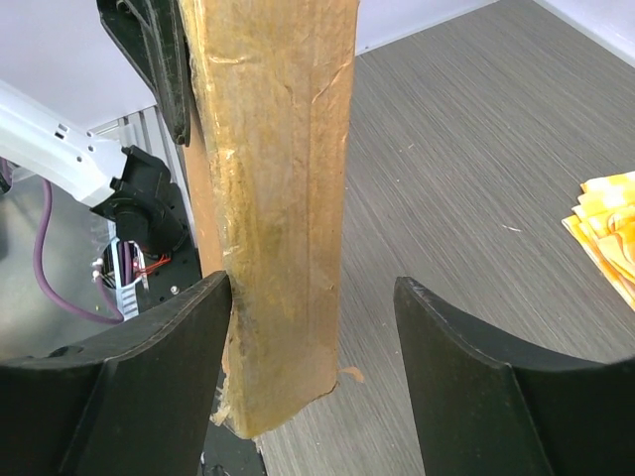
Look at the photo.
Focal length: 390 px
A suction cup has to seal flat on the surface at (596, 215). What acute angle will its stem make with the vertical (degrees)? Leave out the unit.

16

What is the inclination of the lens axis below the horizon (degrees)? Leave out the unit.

58

